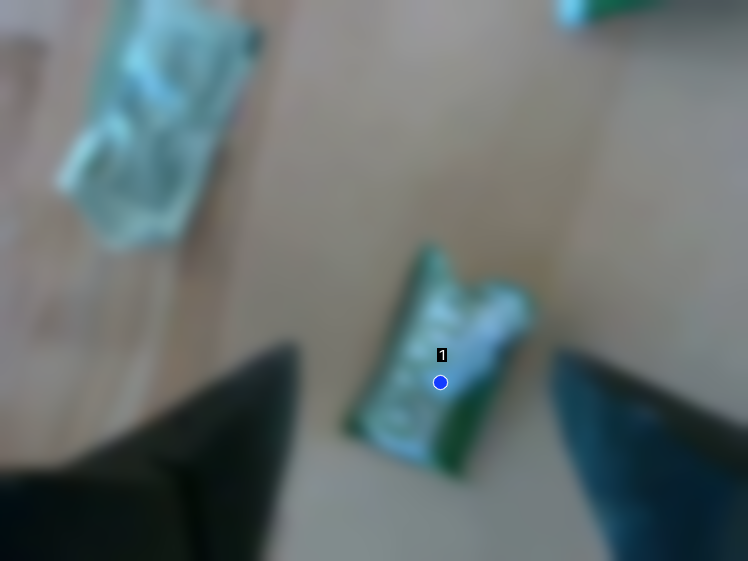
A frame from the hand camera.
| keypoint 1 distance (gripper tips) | 1 cm |
